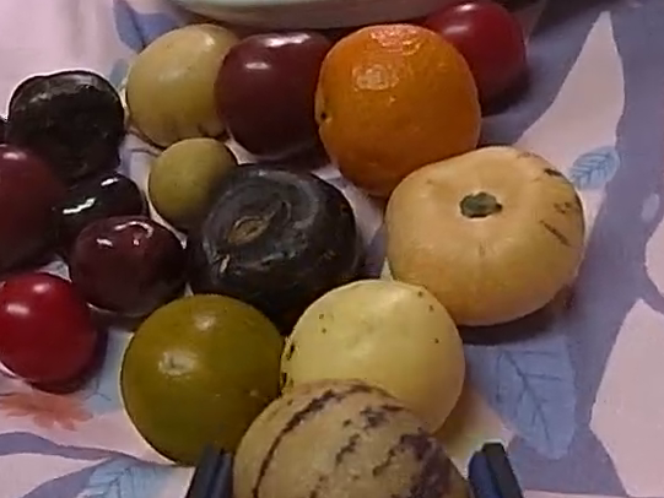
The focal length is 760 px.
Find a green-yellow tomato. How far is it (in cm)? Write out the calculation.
Pixel: (200, 378)
Edges: (147, 441), (249, 306)
Apparent size = √((249 − 147)² + (441 − 306)²) = 169 px
Actual size ≈ 3.7 cm
Distance from the camera = focal length × actual size ÷ apparent size = 760 × 3.7 ÷ 169 = 16.6 cm
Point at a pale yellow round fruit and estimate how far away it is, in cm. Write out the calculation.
Pixel: (376, 353)
Edges: (296, 324), (466, 371)
Apparent size = √((466 − 296)² + (371 − 324)²) = 176 px
Actual size ≈ 3.5 cm
Distance from the camera = focal length × actual size ÷ apparent size = 760 × 3.5 ÷ 176 = 15.1 cm
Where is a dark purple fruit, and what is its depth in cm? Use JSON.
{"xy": [277, 243], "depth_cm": 18.2}
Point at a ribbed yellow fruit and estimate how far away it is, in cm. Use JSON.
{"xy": [486, 237], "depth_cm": 15.9}
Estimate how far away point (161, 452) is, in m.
0.16
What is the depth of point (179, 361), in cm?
15.4
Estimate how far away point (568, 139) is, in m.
0.20
